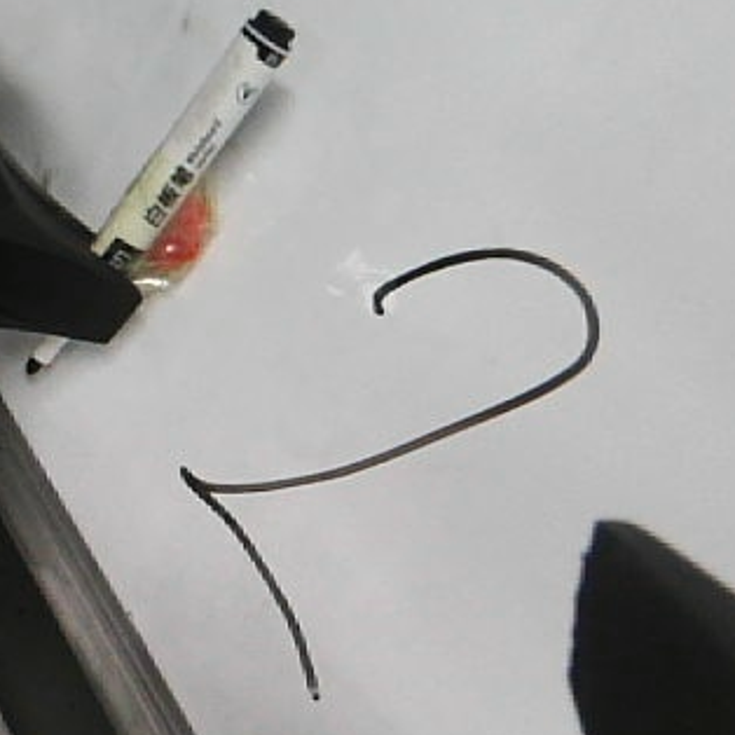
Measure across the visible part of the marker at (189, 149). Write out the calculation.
Actual size ≈ 8.8 cm
Edges: (109, 264), (281, 19)
Size in the image = √((281 - 109)² + (264 - 19)²) = 299 px
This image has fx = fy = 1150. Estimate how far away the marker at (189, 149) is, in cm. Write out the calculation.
Distance from the camera = focal length · actual size / size in the image = 1150 · 8.8 / 299 = 33.8 cm
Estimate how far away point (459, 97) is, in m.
0.327
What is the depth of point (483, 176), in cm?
31.7
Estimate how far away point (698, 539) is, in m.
0.268
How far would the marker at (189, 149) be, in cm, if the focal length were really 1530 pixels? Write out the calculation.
Distance from the camera = focal length · actual size / size in the image = 1530 · 8.8 / 299 = 45.0 cm
